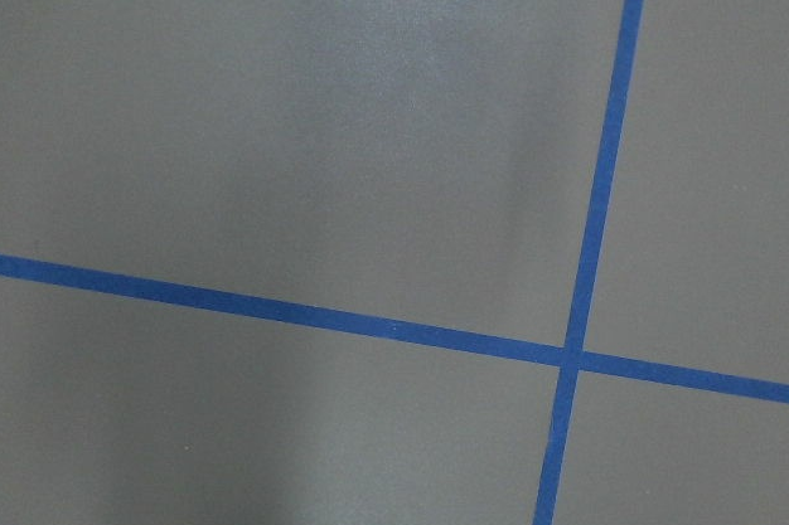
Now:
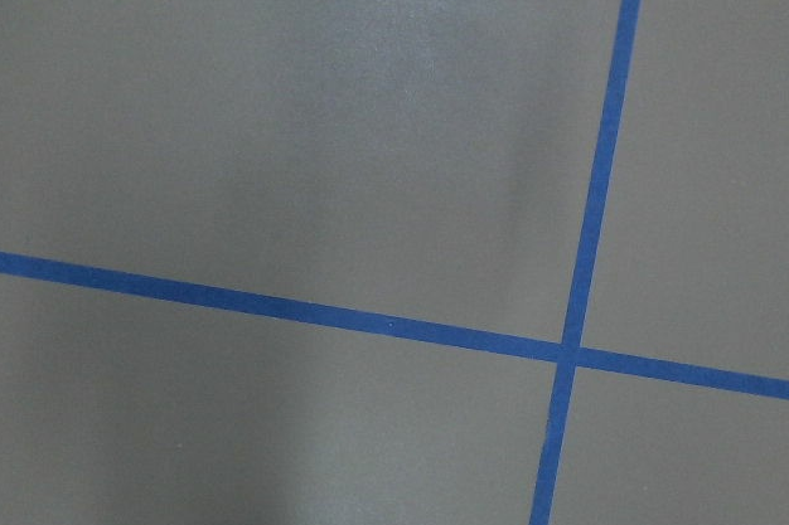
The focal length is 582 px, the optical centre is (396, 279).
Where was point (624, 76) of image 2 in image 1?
[626, 82]
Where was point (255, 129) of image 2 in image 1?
[261, 134]
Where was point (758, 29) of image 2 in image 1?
[758, 36]
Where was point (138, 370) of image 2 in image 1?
[144, 373]
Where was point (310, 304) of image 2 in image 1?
[315, 307]
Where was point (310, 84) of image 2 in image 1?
[315, 91]
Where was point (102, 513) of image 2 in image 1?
[108, 514]
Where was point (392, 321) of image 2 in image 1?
[396, 325]
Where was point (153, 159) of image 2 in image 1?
[160, 164]
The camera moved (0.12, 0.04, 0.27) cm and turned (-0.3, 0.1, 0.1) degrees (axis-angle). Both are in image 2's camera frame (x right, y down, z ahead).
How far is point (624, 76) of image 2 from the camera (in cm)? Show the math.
Match in image 1: (626, 82)
Lens distortion: small
Corrected for the turn = (626, 82) rotated by (0.3, -0.1, -0.1) degrees = (625, 78)
Parallax in y = 78 - 76 = 2 px, too small to triangulate
Depth by eye ~ 29.6 cm
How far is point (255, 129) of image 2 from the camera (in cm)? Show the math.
Match in image 1: (261, 134)
Lens distortion: small
Corrected for the turn = (261, 134) rotated by (0.3, -0.1, -0.1) degrees = (259, 131)
Parallax in x = 259 - 255 = 4 px, too small to triangulate
Depth by eye ~ 27.9 cm
